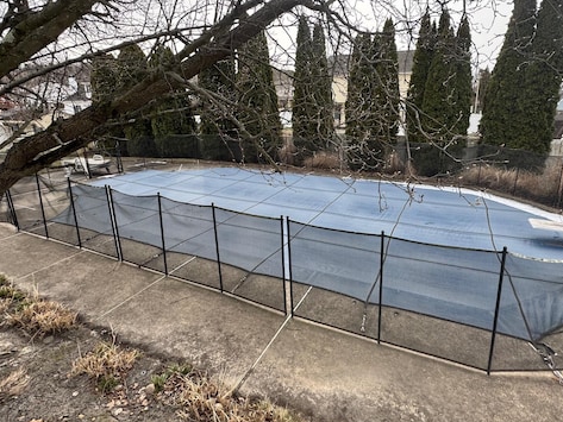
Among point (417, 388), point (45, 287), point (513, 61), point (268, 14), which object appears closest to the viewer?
point (268, 14)

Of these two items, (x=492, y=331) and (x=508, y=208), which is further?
(x=508, y=208)

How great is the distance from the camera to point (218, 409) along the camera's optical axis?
302 cm

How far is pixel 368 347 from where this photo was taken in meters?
3.83

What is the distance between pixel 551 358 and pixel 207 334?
155 inches

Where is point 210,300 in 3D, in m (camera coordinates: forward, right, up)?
(4.95, -1.00, -1.27)

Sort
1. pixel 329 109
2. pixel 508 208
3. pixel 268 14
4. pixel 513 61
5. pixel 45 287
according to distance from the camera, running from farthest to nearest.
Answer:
pixel 513 61
pixel 508 208
pixel 45 287
pixel 329 109
pixel 268 14

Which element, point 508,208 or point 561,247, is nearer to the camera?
point 561,247

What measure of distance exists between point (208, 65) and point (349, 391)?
10.6 ft

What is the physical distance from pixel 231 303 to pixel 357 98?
11.2 feet

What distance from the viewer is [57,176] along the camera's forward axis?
13985 mm

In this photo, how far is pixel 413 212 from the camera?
27.1 ft

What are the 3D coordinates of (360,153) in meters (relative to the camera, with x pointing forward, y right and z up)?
(2.74, 0.70, 0.51)

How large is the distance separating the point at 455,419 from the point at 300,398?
4.61 ft

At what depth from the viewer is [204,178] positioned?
12.7 m

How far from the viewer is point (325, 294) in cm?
473

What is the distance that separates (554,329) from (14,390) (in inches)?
219

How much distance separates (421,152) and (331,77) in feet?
33.3

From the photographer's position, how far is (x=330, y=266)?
4.60 m

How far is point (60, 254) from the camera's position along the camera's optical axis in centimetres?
656

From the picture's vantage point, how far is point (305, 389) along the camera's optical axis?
10.9 feet

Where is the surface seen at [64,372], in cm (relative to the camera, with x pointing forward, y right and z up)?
(367, -216, -162)
